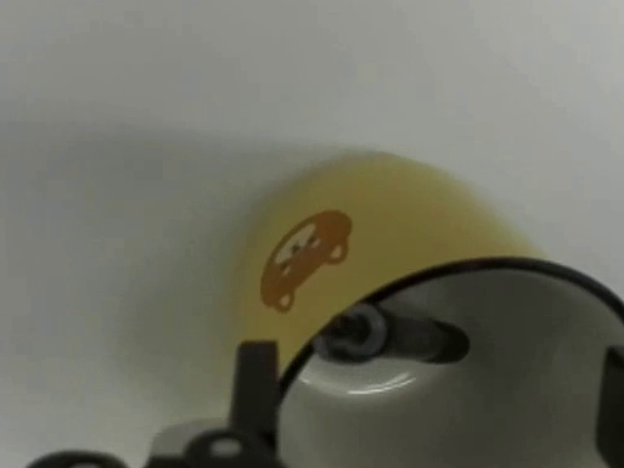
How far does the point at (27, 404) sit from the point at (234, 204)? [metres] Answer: 0.091
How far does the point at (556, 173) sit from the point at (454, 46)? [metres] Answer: 0.054
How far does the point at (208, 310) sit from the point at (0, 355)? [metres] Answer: 0.063
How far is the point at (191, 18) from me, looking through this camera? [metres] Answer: 0.233
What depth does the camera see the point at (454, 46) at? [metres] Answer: 0.251
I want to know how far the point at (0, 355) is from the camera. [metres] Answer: 0.262
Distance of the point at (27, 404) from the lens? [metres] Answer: 0.271
